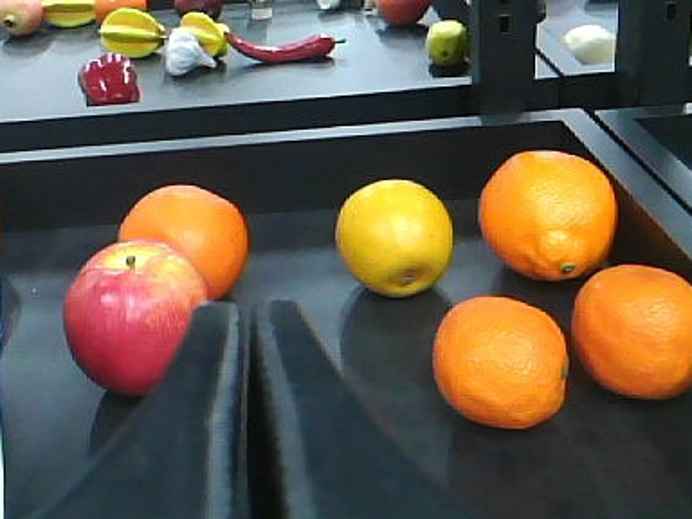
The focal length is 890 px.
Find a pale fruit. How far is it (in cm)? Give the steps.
Location: (393, 226)
Edge pixels: (394, 179), (394, 296)
Size in the image = 296 - 179 = 117 px
Real size ~ 8.5 cm
Distance from the camera = focal length * real size / size in the image = 890 * 8.5 / 117 = 64.7 cm
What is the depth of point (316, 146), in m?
0.79
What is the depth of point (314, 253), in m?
0.74
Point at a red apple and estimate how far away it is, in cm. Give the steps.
Location: (132, 298)
Edge pixels: (91, 375), (165, 246)
Size in the image = sqrt((165 - 91)**2 + (375 - 246)**2) = 149 px
Real size ~ 9.4 cm
Distance from the camera = focal length * real size / size in the image = 890 * 9.4 / 149 = 56.1 cm
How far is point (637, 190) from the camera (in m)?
0.63
